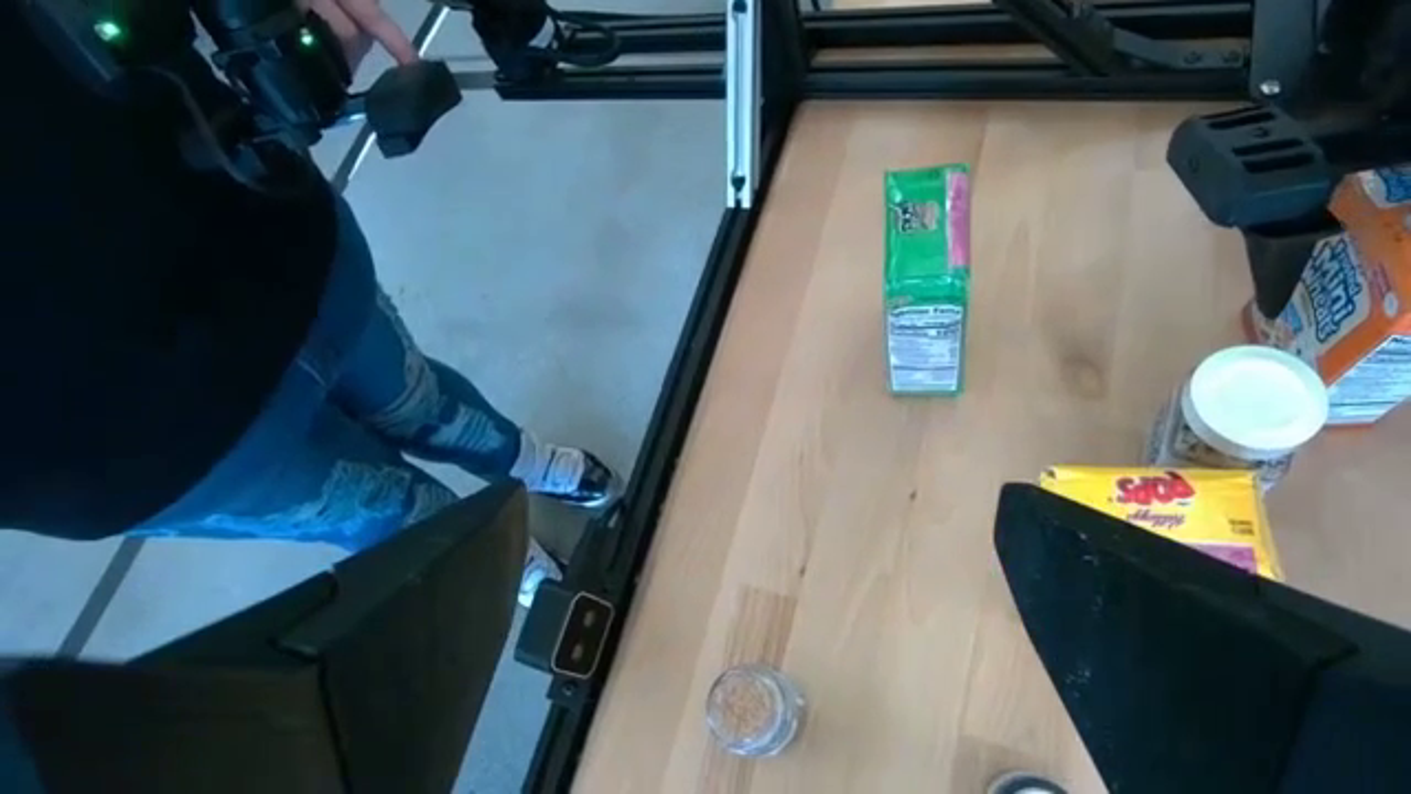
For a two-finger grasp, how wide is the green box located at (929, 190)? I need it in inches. about 1.5 inches
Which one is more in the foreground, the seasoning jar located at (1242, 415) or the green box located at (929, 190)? the seasoning jar
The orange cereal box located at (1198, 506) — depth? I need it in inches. about 9.9 inches
